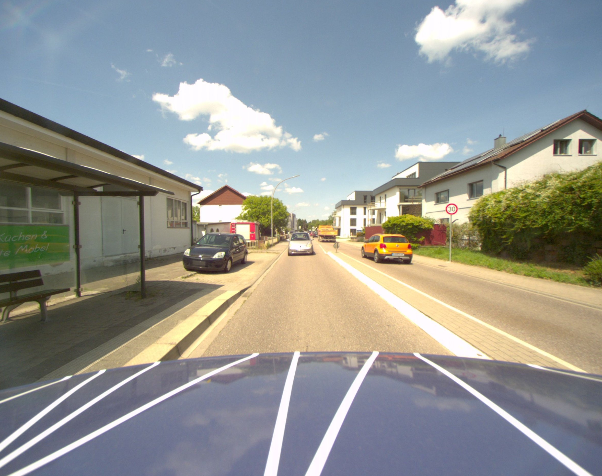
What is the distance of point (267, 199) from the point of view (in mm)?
37501

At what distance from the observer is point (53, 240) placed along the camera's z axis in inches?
297

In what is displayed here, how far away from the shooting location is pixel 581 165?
60.1 feet

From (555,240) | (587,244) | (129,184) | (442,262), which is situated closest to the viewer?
(587,244)

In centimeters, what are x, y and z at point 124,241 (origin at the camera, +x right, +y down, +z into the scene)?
(-816, 14, 1065)

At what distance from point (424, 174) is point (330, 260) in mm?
37031

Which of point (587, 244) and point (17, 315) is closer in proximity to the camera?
point (17, 315)

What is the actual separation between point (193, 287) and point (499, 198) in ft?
41.1

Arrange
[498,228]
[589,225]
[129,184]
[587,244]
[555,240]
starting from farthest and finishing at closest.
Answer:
[129,184] → [498,228] → [555,240] → [587,244] → [589,225]

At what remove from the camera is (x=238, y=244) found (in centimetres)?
1007

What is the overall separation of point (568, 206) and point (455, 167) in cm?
2482

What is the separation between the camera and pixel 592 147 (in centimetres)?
1842

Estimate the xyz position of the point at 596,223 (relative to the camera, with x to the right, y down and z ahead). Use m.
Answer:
(8.30, -0.41, 6.66)

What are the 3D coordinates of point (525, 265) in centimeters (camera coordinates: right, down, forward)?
(863, 105, 908)

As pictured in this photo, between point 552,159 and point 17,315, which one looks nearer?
point 17,315

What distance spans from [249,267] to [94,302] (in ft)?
20.9

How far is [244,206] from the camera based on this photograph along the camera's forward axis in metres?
38.3

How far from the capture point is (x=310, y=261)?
13110 millimetres

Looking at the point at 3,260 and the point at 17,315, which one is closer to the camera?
the point at 17,315

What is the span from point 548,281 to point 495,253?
3.72 meters

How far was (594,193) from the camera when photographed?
253 inches

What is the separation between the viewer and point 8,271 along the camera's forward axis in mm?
6368

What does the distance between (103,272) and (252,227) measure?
43.7ft
